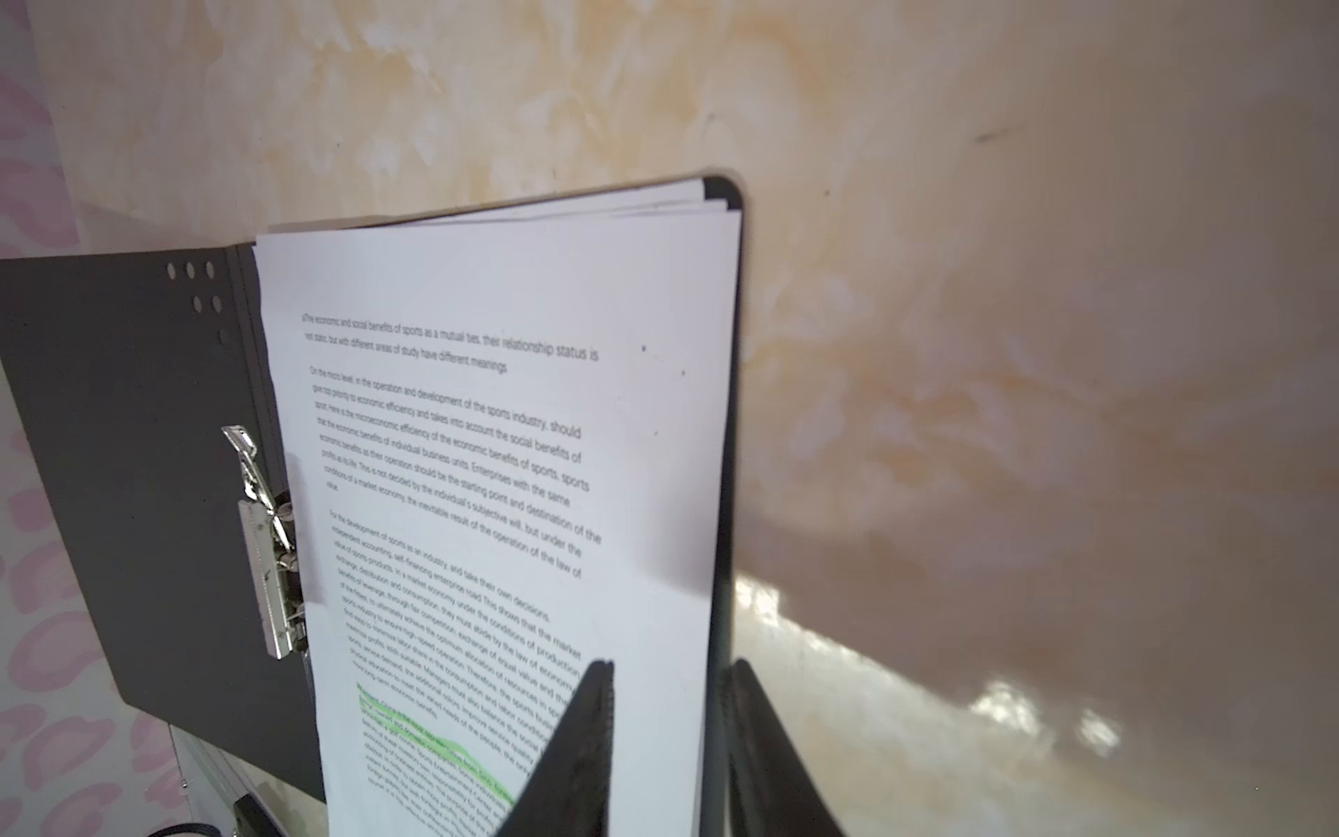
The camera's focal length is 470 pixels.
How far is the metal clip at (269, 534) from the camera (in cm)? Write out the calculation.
Actual size ≈ 10.2 cm
Endpoints: (250, 436), (293, 651)
Apparent size = sqrt((293 - 250)^2 + (651 - 436)^2) = 219 px
Depth = focal length * actual size / apparent size = 470 * 10.2 / 219 = 21.9 cm
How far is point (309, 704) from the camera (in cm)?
26.4
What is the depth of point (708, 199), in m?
0.098
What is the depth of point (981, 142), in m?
0.074
